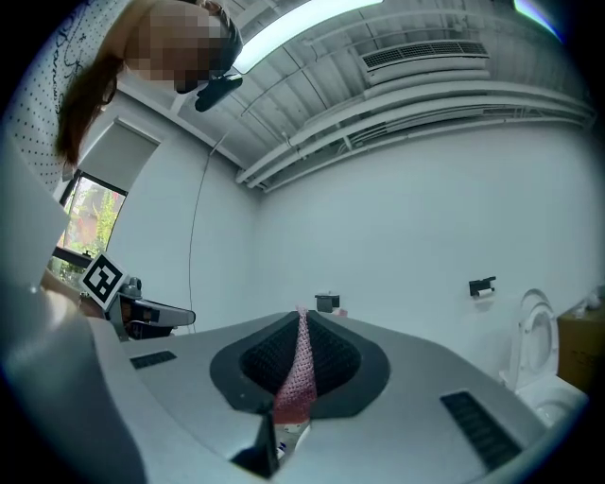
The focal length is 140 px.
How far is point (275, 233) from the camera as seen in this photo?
171.9 cm

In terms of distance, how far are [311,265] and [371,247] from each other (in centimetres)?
55.4

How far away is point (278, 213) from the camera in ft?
5.943

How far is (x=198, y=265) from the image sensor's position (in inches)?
49.85

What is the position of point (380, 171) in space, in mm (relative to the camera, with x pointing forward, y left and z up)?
(1203, -734, 672)

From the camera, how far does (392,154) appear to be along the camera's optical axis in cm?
117.1

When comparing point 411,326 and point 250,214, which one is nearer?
point 411,326

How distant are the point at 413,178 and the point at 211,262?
2.143 m

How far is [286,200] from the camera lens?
1.795 metres

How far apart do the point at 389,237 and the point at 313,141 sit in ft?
4.140

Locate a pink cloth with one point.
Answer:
(294,368)

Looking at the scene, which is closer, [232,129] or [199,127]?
[199,127]

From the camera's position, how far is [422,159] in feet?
3.261

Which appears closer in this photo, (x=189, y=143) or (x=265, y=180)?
(x=189, y=143)

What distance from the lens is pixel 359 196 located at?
1.254 metres

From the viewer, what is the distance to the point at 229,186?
5.576 feet

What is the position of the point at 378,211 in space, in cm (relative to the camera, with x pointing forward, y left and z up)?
(111.9, -63.0, 25.4)

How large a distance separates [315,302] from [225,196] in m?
1.624
